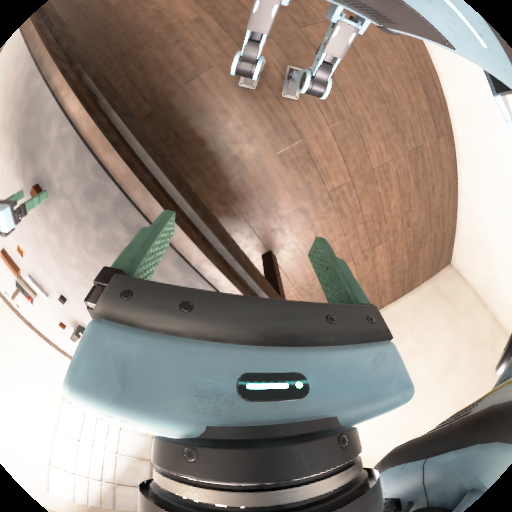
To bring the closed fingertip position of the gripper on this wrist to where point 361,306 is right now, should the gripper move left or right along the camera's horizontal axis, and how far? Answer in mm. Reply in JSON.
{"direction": "right", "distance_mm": 53}

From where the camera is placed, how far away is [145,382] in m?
0.035

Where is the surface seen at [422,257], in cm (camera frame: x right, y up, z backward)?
(170.3, -1.5, -153.1)

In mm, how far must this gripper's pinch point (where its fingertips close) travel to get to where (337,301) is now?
83

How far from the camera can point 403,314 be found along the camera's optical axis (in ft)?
5.649

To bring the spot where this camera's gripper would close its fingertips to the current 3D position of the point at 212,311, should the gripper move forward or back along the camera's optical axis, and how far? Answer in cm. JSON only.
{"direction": "back", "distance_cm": 9.3}

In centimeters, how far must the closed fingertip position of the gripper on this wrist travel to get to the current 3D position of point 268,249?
122.7

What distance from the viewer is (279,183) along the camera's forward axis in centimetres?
110.6

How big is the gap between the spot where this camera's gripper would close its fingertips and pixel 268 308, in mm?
94

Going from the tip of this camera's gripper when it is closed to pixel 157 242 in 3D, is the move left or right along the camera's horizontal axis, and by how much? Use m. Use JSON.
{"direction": "left", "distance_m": 0.050}

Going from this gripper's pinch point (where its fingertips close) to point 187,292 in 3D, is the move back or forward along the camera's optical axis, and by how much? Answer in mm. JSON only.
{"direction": "back", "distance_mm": 89}

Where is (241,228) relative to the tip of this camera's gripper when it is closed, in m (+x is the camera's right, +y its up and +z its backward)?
(-0.086, 0.160, -1.116)

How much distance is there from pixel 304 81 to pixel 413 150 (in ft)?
3.602

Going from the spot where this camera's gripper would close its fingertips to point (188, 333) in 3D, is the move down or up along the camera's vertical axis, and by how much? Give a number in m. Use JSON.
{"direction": "down", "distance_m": 0.038}

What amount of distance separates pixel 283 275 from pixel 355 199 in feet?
2.550

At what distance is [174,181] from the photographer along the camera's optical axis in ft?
1.256

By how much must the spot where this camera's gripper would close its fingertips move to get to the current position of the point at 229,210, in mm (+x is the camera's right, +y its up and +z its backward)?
(-155, 262, -1038)

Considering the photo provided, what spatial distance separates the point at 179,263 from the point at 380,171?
132.0 centimetres

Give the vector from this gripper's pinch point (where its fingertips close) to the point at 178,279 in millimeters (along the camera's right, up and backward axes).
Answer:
(-170, -71, -277)

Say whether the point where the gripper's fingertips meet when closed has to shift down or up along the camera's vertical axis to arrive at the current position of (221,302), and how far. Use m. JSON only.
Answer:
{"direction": "down", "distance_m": 0.032}
